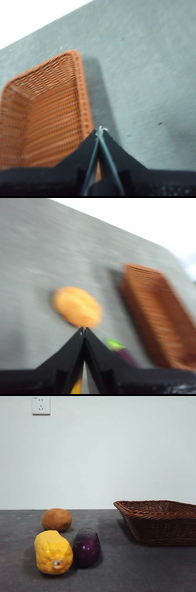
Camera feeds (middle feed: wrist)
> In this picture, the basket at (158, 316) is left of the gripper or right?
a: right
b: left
a
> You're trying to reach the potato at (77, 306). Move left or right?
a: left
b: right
a
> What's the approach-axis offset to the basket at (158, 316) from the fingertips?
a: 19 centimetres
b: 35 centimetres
b
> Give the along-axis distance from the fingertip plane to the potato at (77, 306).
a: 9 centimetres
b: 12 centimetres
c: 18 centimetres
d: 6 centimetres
c
